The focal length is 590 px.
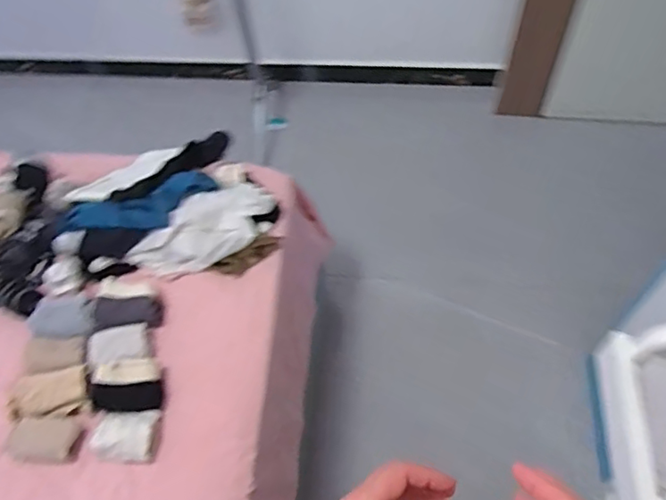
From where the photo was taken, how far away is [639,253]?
1.725 m

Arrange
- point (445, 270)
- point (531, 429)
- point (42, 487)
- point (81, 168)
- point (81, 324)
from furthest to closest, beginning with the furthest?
point (445, 270)
point (531, 429)
point (81, 168)
point (81, 324)
point (42, 487)

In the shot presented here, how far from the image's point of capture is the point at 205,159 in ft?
3.908

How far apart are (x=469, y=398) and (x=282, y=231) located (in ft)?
3.128

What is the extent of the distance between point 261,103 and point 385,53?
472 mm

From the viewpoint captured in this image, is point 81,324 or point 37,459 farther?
point 81,324

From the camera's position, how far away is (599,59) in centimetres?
174.0

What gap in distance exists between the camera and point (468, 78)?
1981mm

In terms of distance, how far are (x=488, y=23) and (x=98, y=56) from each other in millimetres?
1518

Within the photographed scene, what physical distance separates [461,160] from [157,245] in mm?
1189

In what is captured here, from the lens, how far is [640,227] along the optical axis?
68.71 inches

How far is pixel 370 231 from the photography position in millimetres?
1944

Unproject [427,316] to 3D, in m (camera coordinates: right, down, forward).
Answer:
(0.299, 0.211, 1.868)

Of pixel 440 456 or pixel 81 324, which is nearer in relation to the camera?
pixel 81 324

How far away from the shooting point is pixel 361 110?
6.598 ft

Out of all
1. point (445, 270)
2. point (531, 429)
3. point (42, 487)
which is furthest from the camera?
point (445, 270)

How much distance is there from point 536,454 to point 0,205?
147.2 cm

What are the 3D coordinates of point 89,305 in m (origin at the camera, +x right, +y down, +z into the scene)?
(-0.432, 0.099, 1.045)

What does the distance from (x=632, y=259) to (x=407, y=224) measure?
26.76 inches

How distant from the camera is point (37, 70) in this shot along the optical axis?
227.1cm

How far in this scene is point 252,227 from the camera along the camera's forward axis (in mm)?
1108

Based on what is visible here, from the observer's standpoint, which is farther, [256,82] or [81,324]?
[256,82]

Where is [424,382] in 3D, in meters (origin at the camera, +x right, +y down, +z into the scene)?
(0.281, 0.407, 1.808)
